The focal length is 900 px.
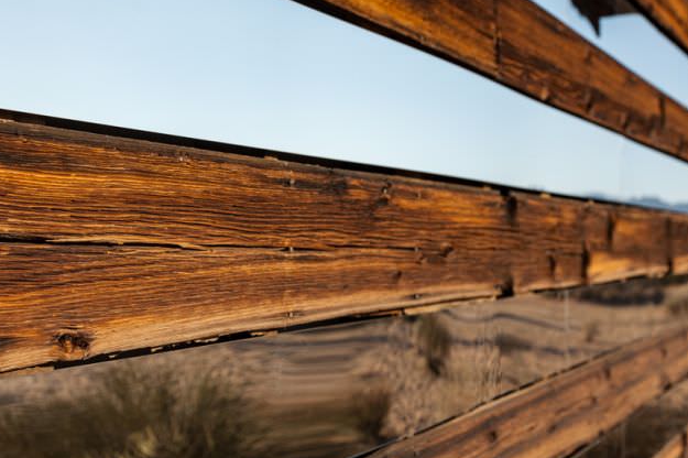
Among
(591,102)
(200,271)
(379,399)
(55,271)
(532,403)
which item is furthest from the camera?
(591,102)

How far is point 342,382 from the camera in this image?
4.58 ft

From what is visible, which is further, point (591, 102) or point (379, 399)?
point (591, 102)

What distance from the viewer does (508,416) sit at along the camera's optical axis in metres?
2.09

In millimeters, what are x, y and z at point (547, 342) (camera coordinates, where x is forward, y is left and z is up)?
(2372, -534, -299)

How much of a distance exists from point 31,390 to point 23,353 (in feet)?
0.13

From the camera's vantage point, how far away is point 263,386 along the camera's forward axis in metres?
1.21

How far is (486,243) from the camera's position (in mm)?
1908

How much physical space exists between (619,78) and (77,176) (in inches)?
95.3

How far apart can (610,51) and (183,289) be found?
2252 mm

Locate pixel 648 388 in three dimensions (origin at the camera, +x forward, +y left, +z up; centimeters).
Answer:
(346, -116, -61)

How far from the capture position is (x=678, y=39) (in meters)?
3.99

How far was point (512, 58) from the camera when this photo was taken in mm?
2052

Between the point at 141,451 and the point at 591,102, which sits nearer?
the point at 141,451

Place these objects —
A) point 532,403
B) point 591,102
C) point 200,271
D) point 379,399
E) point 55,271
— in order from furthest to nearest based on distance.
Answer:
point 591,102, point 532,403, point 379,399, point 200,271, point 55,271

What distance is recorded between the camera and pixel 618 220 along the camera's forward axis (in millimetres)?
2909

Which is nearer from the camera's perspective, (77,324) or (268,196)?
(77,324)

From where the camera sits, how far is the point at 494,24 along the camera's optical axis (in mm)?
1946

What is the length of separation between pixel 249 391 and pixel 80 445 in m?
0.31

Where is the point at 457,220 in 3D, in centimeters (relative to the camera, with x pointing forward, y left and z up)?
(177, -22, 2)

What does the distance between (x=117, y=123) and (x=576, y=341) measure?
6.43 feet

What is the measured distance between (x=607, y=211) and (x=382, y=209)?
149 centimetres

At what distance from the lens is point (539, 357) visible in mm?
2335
